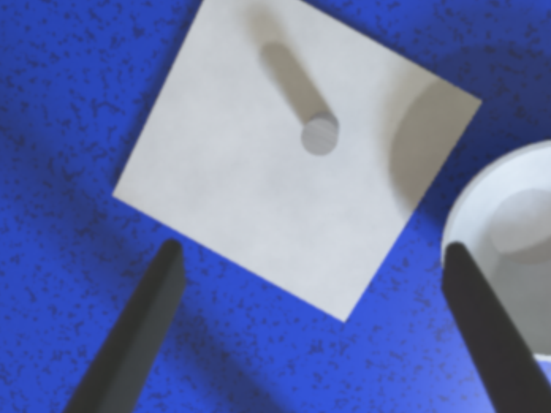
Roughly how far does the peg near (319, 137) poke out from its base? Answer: 1.8 inches
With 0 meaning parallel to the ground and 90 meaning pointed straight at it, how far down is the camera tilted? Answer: 72 degrees
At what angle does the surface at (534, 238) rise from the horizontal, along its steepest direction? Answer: 0 degrees
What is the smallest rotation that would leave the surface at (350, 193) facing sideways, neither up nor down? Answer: 90 degrees
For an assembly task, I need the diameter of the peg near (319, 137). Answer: 0.9 inches
